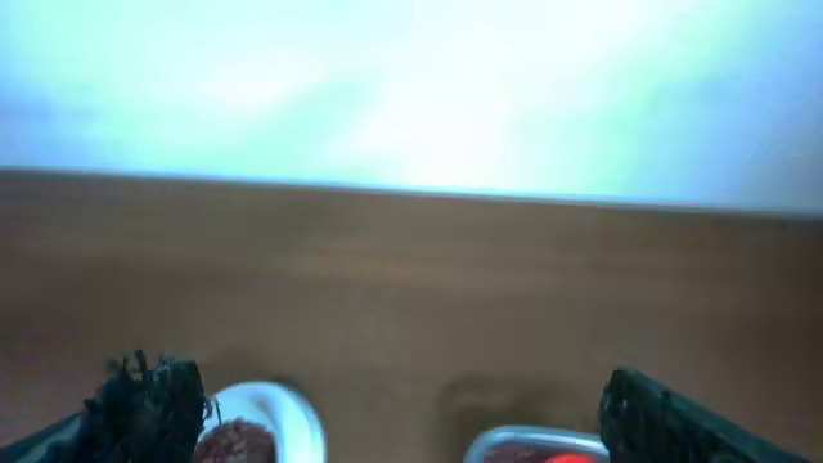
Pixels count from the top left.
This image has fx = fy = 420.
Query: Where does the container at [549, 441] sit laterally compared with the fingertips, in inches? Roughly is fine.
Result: Approximately 5 in to the right.
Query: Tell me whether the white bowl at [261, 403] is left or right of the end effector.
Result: That's left.
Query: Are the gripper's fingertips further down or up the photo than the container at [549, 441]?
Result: In the photo, the gripper's fingertips appear further up.
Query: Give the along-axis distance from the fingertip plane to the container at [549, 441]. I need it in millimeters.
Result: Still 182 mm.
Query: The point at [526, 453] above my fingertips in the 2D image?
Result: No.
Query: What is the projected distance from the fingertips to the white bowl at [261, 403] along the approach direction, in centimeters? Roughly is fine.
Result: 24 cm forward.
